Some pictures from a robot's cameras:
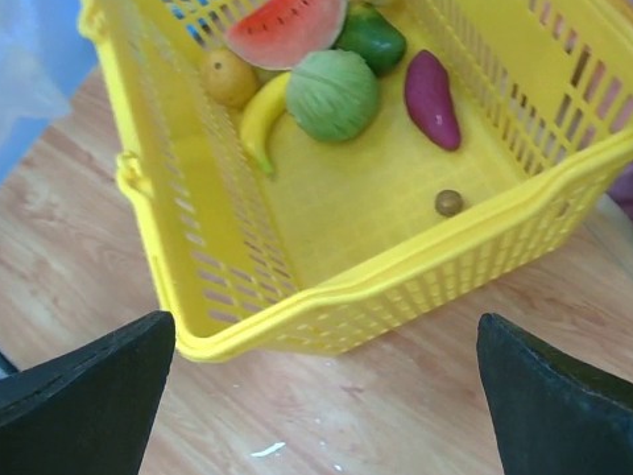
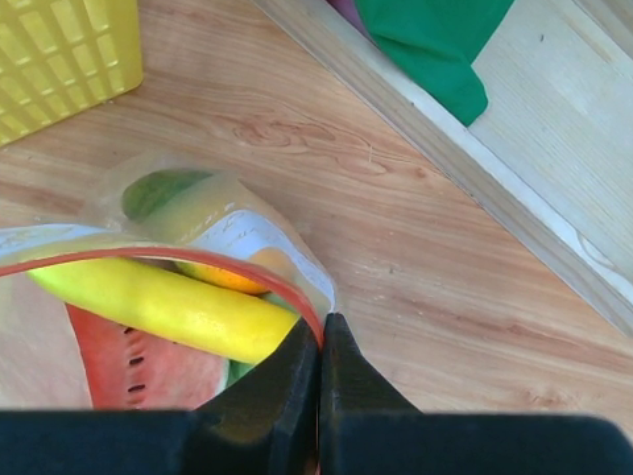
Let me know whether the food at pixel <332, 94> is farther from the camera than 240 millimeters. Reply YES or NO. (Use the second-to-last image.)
YES.
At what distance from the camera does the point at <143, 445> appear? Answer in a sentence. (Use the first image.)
That's 130 millimeters.
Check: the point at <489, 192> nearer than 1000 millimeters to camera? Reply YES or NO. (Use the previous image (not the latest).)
YES.
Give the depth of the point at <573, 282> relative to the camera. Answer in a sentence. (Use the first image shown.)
The point at <573, 282> sits about 461 millimeters away.
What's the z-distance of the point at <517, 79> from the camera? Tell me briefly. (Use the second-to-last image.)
Roughly 428 millimeters.
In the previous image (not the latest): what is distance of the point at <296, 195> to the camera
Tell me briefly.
Maybe 583 millimeters.
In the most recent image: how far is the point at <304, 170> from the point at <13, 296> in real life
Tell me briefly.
Estimated: 234 millimeters.
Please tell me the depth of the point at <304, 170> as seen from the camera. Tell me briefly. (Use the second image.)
About 425 millimeters from the camera.
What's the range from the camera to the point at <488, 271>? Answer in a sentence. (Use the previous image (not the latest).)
It's roughly 430 millimeters from the lens.
